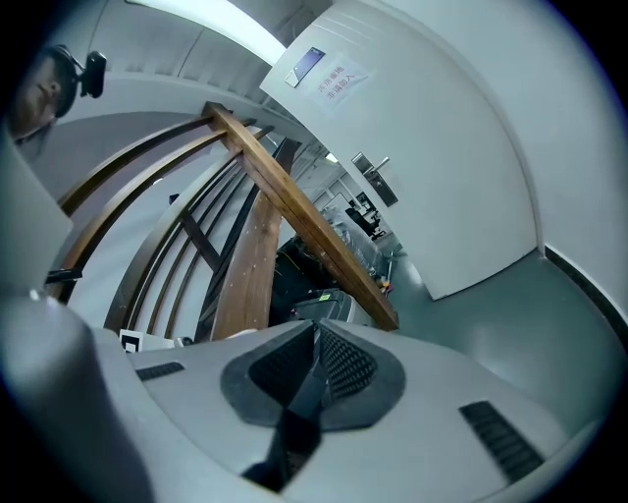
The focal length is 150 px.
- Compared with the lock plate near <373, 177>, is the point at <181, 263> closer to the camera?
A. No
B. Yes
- A
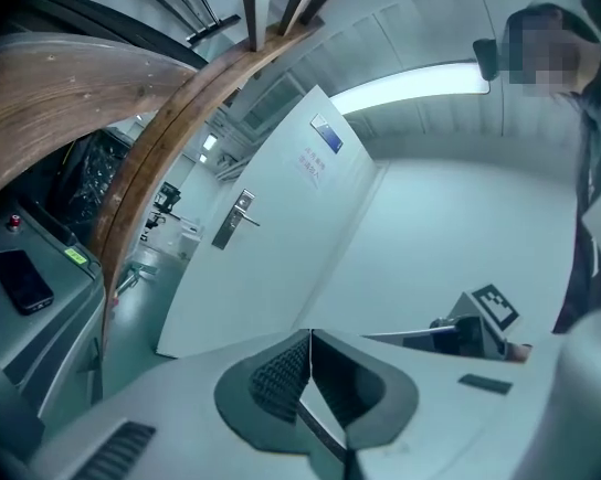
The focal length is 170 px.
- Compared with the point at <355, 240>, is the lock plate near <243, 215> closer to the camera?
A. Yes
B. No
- A
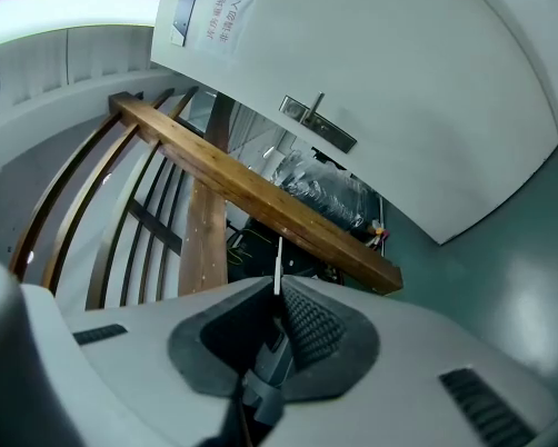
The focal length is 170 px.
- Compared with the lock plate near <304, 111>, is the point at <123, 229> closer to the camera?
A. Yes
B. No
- B
